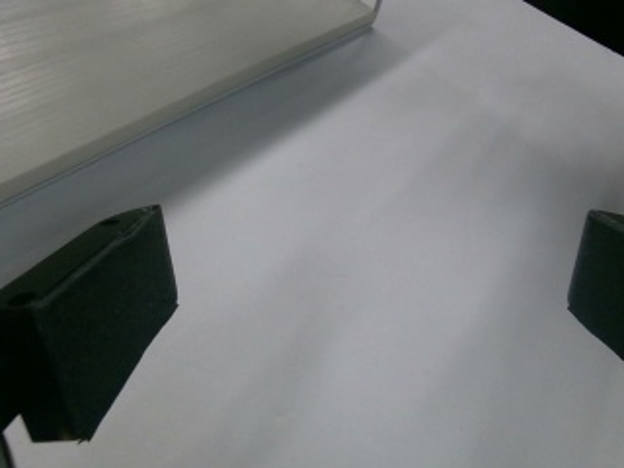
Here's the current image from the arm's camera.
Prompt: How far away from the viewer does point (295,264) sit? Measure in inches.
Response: That's 8.0 inches.

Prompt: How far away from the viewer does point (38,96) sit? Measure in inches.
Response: That's 8.3 inches.

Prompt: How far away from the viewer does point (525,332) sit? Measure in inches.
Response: That's 8.1 inches.

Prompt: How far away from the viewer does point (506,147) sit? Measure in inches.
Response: That's 11.5 inches.

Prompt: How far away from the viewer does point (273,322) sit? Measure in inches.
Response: That's 7.2 inches.

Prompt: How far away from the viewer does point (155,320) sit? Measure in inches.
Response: That's 3.5 inches.

